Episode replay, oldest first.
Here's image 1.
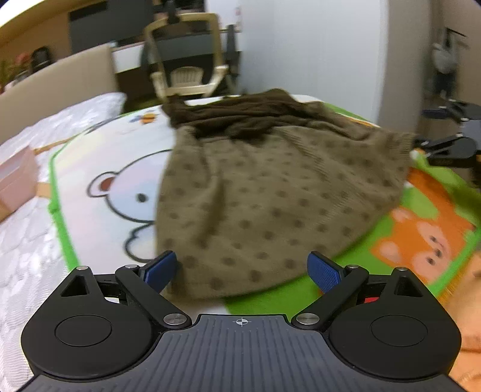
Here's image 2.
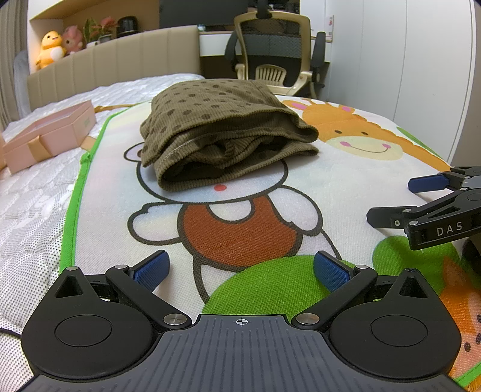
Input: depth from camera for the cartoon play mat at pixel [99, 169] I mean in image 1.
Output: 31.1 cm or so.
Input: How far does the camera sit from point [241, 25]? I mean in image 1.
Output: I'd estimate 126.0 cm.
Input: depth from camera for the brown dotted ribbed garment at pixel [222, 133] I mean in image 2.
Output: It's roughly 22.7 cm from the lens.
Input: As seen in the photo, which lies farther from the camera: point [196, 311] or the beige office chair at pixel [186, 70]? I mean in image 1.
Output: It would be the beige office chair at pixel [186, 70].
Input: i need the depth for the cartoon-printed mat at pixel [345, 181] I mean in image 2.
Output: Maybe 24.0 cm.
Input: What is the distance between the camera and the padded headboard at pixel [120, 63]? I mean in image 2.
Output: It's about 108.9 cm away.
